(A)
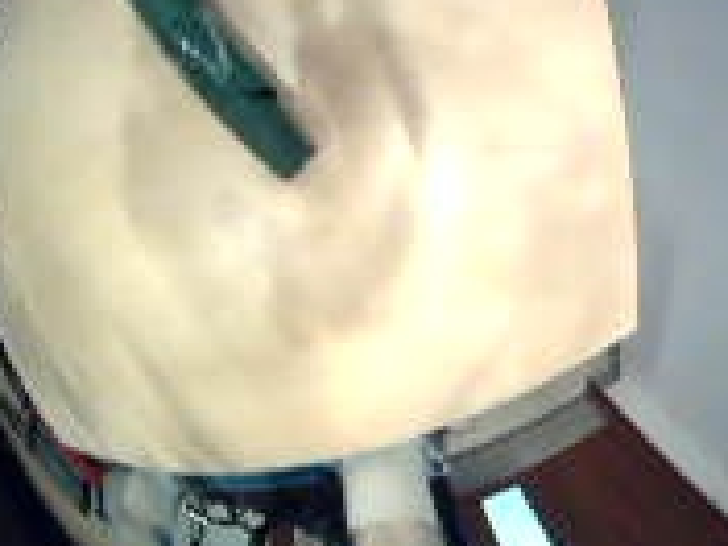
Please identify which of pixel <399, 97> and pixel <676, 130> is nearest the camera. Pixel <399, 97>, it seems.
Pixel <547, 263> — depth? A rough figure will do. About 24 centimeters from the camera.
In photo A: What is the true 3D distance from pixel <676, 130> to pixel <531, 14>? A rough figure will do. That's roughly 62 centimeters.
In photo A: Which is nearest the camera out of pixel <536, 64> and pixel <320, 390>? That would be pixel <536, 64>.
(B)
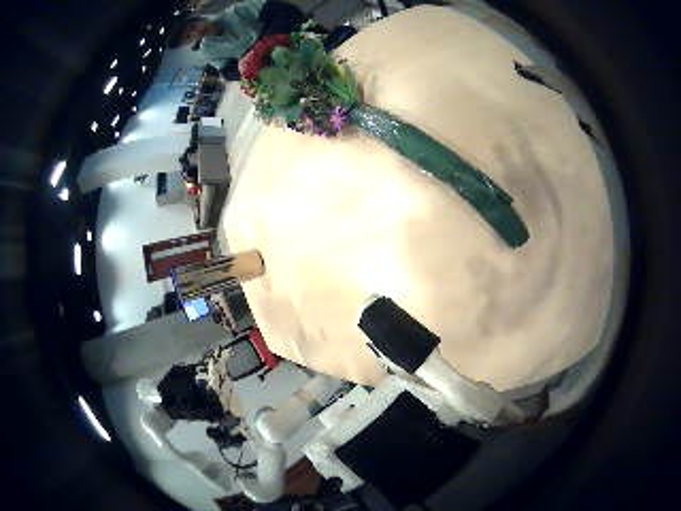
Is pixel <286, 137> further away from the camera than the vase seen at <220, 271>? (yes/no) no
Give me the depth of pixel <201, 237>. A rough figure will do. The camera is 306 centimeters from pixel <201, 237>.
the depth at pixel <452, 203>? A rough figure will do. Its depth is about 17 centimeters.
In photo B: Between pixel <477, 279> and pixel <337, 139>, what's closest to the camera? Pixel <477, 279> is closest.
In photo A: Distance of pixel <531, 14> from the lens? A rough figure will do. 15 centimeters or so.
